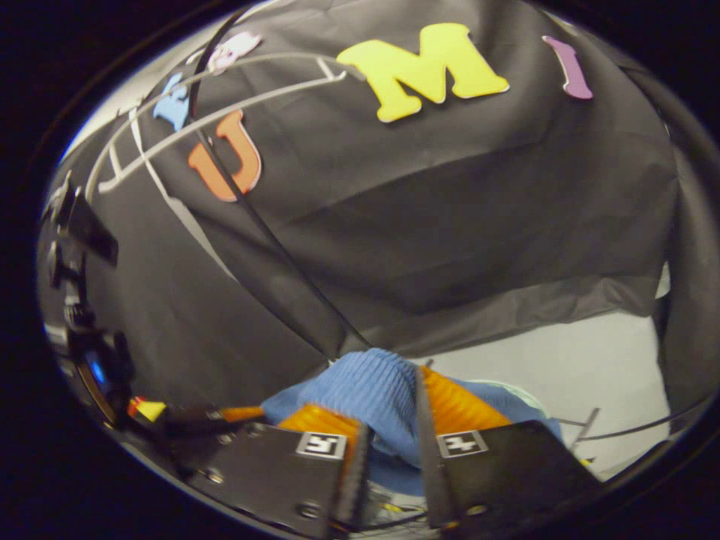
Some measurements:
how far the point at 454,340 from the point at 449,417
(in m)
1.116m.

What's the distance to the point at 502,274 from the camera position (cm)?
81.8cm.

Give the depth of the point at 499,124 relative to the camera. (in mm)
407mm.

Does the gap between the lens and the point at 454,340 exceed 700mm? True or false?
True.

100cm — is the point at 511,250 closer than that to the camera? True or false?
True.

